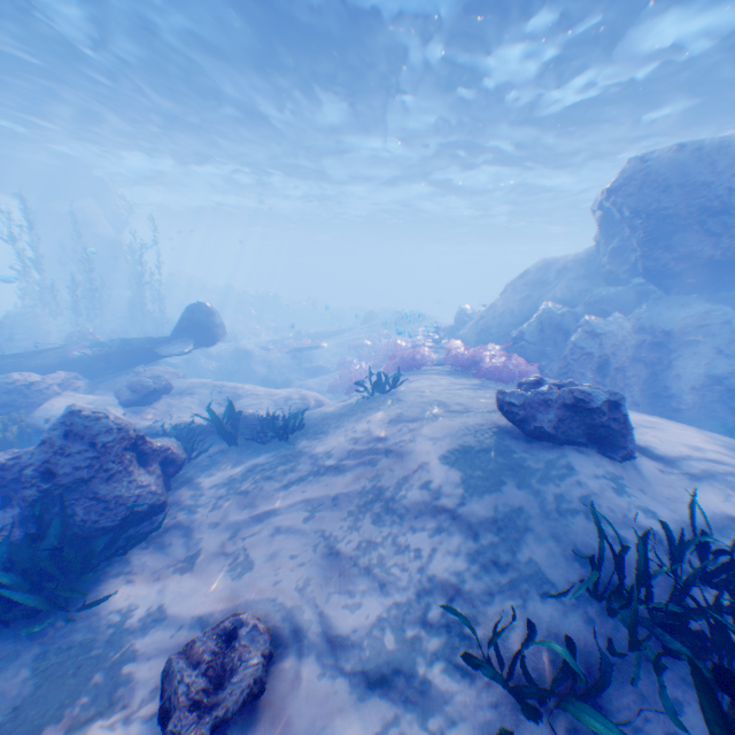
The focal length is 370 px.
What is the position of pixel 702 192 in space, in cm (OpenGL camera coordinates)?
(853, 446, -936)

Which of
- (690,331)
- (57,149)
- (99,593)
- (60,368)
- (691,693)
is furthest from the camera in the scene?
(57,149)

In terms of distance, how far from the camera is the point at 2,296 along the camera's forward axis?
4103 centimetres

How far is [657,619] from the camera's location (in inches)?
130

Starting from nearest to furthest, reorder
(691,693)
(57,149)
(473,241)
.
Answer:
1. (691,693)
2. (57,149)
3. (473,241)

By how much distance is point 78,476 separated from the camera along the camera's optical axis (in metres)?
5.62

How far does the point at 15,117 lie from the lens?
2030cm

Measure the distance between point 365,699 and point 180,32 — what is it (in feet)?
60.6

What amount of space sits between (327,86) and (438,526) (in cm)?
1765

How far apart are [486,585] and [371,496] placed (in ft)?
6.62

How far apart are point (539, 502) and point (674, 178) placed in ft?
33.4

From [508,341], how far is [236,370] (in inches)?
671

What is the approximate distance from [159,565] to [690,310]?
46.6 ft

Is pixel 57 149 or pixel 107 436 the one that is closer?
pixel 107 436

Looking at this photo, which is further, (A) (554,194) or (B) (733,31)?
(A) (554,194)

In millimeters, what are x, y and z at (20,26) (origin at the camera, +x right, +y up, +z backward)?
(-12119, 11879, -12820)

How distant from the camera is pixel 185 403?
1185 cm

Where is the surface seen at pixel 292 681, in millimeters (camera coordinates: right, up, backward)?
(-758, -3167, -3705)

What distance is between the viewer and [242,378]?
78.5 ft

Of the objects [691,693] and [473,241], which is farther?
[473,241]

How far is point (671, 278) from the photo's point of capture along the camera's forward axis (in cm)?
1095

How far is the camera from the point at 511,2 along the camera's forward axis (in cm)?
1059

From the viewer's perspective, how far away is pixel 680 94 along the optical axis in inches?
575
